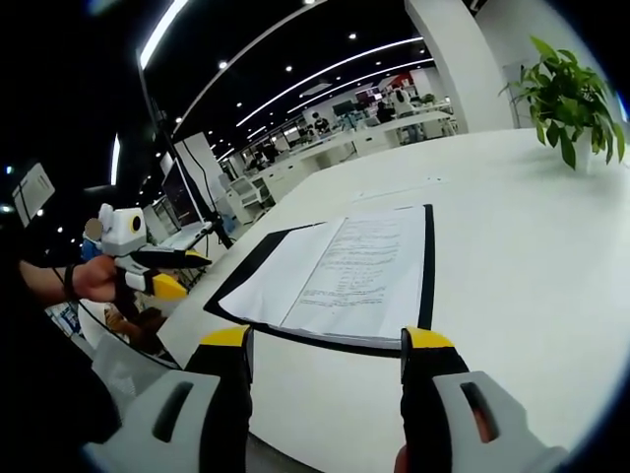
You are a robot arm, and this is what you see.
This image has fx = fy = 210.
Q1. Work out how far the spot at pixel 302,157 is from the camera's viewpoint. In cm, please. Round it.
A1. Roughly 268 cm.

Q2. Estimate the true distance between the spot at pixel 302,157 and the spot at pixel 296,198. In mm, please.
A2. I'd say 2041 mm.

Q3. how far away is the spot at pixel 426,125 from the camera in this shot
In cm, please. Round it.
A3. I'd say 378 cm.

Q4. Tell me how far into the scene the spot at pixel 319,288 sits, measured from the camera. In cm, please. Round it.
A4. 32 cm.

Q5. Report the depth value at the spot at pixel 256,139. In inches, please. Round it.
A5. 209 in.

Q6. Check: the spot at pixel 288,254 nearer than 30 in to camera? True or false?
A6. true

